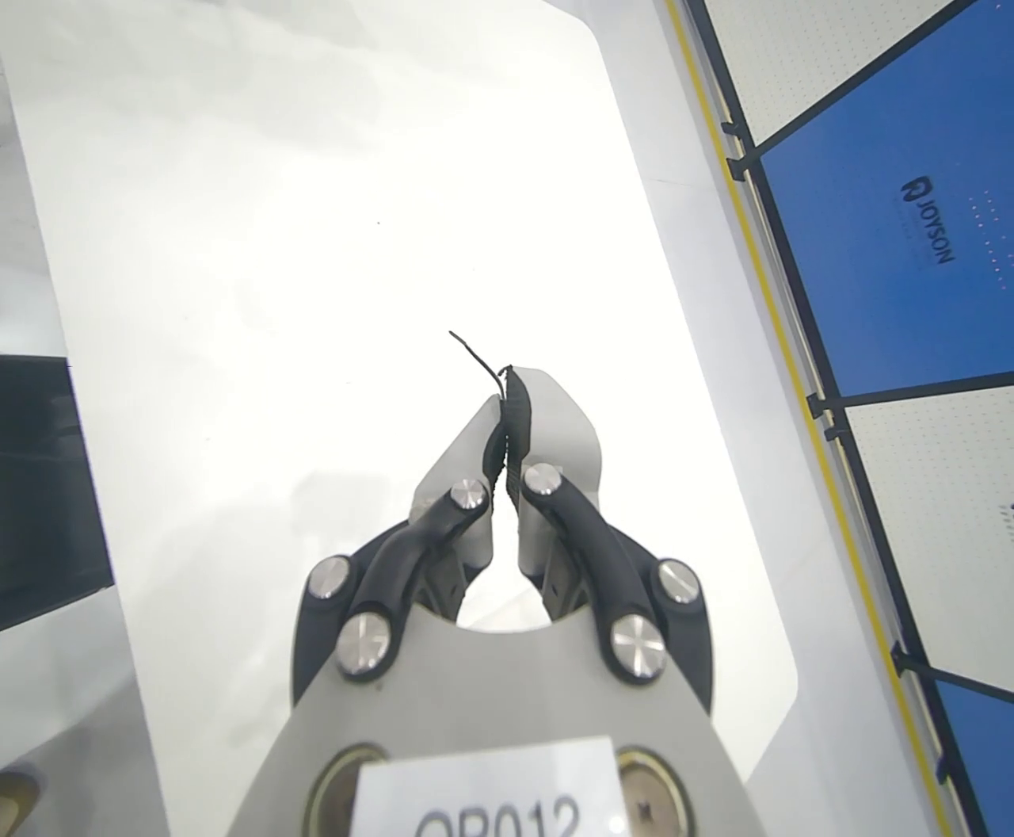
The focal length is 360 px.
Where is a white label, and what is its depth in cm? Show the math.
Pixel: (561, 789)
Opposite edges: (357, 787), (619, 787)
Apparent size = 619 - 357 = 262 px
True size ≈ 3.4 cm
Depth = focal length · true size / apparent size = 360 · 3.4 / 262 = 4.7 cm
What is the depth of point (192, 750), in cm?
18.7
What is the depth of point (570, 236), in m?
0.41
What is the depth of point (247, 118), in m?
0.26
